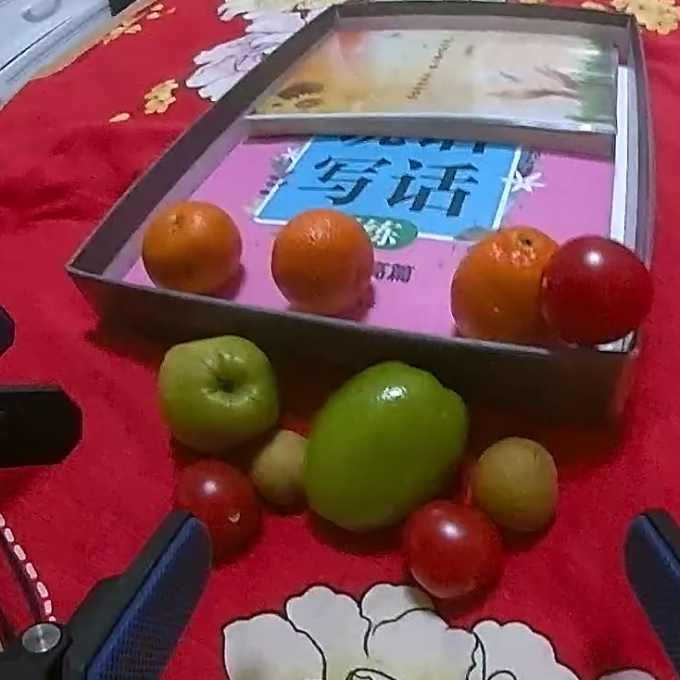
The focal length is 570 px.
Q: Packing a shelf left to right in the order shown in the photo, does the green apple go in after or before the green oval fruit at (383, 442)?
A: Before
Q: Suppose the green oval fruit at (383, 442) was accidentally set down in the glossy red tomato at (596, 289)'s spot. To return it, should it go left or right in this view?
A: Left
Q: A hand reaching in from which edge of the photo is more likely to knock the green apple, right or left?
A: Left
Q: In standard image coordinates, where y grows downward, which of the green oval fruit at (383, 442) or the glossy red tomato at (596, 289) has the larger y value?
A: The green oval fruit
